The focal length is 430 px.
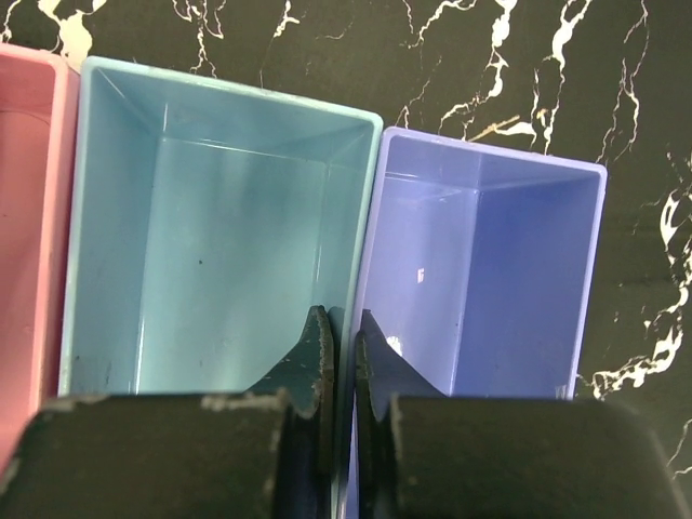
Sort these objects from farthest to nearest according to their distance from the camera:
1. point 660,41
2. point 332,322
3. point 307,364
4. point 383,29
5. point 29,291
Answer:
point 660,41, point 383,29, point 29,291, point 332,322, point 307,364

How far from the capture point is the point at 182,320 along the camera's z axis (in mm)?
177

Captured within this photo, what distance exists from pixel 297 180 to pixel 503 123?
0.340 ft

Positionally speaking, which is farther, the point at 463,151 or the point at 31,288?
the point at 31,288

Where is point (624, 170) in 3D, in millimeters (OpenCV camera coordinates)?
(146, -50, 223)

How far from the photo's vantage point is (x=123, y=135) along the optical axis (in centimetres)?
13.2

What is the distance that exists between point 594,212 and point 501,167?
0.114ft

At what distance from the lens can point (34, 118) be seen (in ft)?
0.51

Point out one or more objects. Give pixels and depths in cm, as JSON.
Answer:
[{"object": "violet bin", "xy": [487, 269], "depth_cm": 19.3}, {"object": "light blue bin", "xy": [216, 239], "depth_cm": 17.7}]

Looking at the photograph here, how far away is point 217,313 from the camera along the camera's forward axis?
0.18m

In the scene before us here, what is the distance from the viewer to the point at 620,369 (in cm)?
23.4

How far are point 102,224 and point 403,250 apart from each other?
122mm

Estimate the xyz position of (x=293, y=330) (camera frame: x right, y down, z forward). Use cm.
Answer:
(-2.5, 2.9, 18.8)

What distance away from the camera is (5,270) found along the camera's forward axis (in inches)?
6.20

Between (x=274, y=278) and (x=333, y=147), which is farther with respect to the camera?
(x=274, y=278)

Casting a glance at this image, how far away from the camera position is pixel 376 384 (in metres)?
0.08

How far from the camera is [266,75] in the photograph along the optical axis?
0.17 m

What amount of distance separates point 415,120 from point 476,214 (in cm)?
5.3
